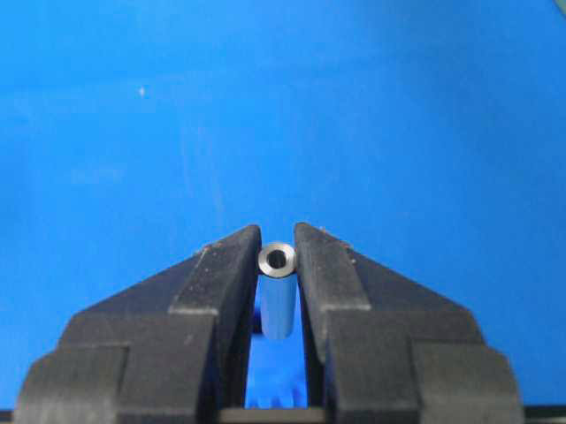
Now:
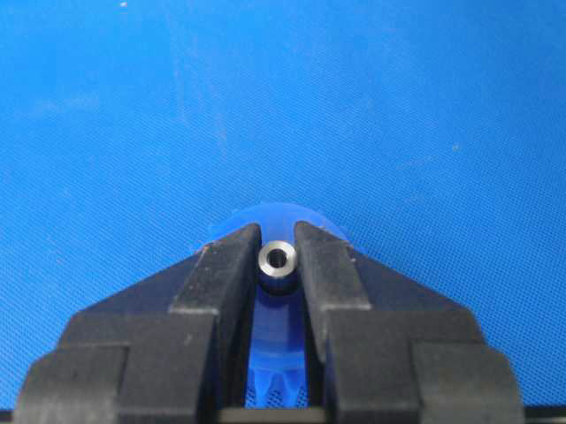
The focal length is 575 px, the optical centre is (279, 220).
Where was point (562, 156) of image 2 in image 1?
[491, 220]
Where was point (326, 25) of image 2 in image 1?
[305, 110]
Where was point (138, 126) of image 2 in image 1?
[151, 193]
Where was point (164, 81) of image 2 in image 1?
[173, 156]
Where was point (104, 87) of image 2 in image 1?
[125, 161]
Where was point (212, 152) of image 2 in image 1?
[211, 215]
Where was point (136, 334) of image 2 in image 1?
on the gripper
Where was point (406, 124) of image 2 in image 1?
[367, 193]
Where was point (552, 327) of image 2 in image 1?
hidden
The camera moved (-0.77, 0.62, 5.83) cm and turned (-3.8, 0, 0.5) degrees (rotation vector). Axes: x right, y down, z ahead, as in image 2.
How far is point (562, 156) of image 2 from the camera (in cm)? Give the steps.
Match in image 1: (491, 220)
Lens distortion: small
Without the rotation = (491, 220) rotated by (3.8, 0, -0.5) degrees = (491, 180)
Parallax in x = 491 - 562 = -71 px
Pixels from centre = 491 - 279 = 212 px
Depth = (focal length * move right - pixels from centre * move ahead) / parallax = (575 * (-0.77) - 212 * 5.83) / (-71) = (-442.75 - 1235.96) / (-71) = -1678.71 / (-71) = 23.6 cm
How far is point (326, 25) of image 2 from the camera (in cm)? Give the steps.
Match in image 1: (305, 110)
Lens distortion: small
Without the rotation = (305, 110) rotated by (3.8, 0, -0.5) degrees = (304, 70)
Parallax in y = 70 - 25 = 45 px
Pixels from centre = 70 - 220 = -150 px
Depth = (focal length * move down - pixels from centre * move ahead) / parallax = (575 * 0.62 - (-150) * 5.83) / 45 = (356.5 - (-874.5)) / 45 = 1231 / 45 = 27.4 cm
